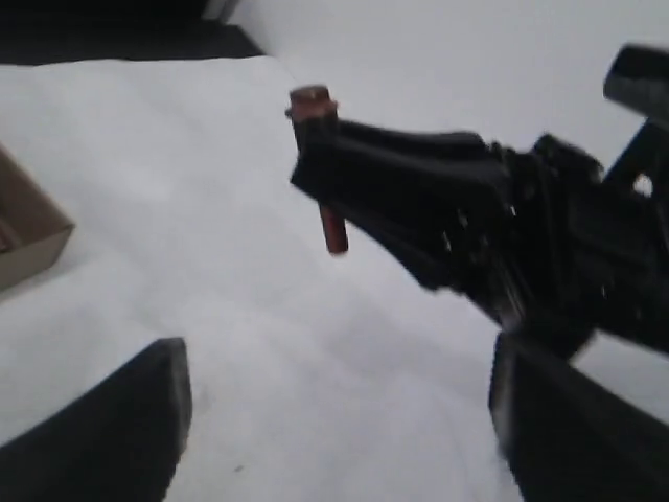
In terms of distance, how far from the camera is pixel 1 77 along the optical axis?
0.42 metres

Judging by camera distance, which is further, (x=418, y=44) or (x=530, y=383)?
(x=418, y=44)

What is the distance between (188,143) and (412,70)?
0.971 ft

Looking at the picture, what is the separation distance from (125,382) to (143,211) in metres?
0.34

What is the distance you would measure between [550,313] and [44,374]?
10.90 inches

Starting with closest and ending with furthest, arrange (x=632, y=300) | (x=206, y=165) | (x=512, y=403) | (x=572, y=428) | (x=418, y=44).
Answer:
(x=572, y=428), (x=512, y=403), (x=632, y=300), (x=206, y=165), (x=418, y=44)

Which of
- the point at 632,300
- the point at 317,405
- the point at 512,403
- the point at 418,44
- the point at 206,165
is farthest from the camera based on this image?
the point at 418,44

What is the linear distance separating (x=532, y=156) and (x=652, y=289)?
0.07 metres

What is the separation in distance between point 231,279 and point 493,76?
0.37 m

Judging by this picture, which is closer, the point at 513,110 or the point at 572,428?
the point at 572,428

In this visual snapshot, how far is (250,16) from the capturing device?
2.430 ft

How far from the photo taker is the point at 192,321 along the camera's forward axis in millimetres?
380

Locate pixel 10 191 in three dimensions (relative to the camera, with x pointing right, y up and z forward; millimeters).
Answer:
(-208, 24, 334)

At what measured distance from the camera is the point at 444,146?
0.22 meters

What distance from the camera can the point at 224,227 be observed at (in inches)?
17.97

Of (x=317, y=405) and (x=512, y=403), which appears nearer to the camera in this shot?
(x=512, y=403)

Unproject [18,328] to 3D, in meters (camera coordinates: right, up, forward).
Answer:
(-0.188, -0.059, 0.310)

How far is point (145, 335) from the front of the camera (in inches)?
13.90

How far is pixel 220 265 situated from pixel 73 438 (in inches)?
13.98

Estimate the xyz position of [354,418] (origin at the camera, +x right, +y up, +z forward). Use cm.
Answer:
(1.6, -15.1, 41.3)

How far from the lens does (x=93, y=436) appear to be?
0.08 metres

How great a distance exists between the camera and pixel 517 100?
574 mm

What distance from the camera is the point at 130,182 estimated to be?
426 mm
